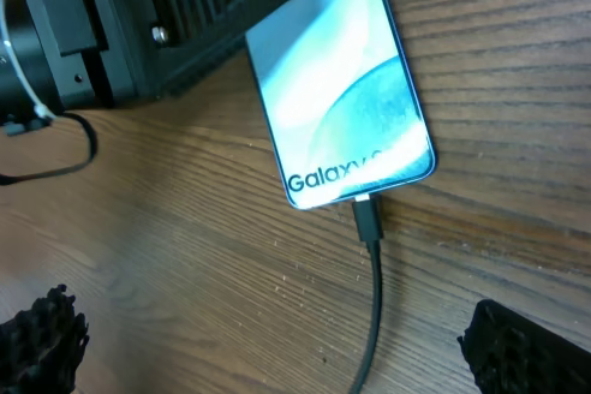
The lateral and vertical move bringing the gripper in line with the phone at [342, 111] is 0.030 m right and 0.019 m up.
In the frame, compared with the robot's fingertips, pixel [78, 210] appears higher.
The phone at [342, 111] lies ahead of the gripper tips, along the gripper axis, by 0.122 m.
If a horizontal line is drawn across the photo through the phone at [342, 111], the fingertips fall below it.
